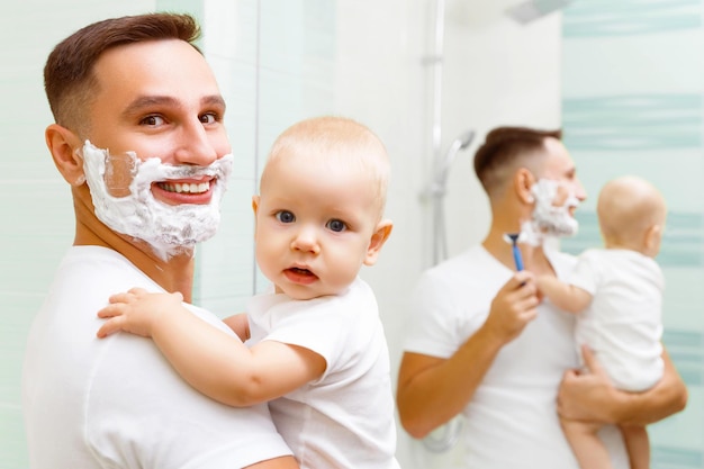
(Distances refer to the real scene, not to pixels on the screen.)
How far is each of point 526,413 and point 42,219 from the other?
1.13 m

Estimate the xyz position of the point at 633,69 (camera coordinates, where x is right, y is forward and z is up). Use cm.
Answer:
(80, 231, 47)

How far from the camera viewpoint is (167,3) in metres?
1.31

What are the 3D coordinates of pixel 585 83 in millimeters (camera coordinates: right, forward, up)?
(681, 2377, 440)

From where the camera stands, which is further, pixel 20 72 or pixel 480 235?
pixel 480 235

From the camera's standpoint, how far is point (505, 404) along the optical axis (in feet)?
6.07

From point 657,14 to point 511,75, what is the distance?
45 centimetres

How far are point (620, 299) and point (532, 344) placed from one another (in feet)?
0.72

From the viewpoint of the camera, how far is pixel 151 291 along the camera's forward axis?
875 millimetres

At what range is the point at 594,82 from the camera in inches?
93.0

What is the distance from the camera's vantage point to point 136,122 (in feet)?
2.93

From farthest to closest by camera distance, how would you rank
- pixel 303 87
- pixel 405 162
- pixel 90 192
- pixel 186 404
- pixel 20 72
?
pixel 405 162, pixel 303 87, pixel 20 72, pixel 90 192, pixel 186 404

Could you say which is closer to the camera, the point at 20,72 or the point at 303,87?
the point at 20,72

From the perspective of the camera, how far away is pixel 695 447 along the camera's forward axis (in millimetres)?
2221

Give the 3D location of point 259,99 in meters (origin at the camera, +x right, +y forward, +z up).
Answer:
(-0.17, 1.51, 0.25)

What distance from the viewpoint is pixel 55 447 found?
81 centimetres

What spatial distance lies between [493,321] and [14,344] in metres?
0.96

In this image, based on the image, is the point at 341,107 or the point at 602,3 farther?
the point at 602,3

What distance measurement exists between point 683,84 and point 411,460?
1.29 meters

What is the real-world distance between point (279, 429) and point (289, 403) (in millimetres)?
31

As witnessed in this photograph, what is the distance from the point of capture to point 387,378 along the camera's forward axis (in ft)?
3.18

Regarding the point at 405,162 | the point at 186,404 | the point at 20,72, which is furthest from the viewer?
the point at 405,162

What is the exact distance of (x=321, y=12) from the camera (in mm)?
1797
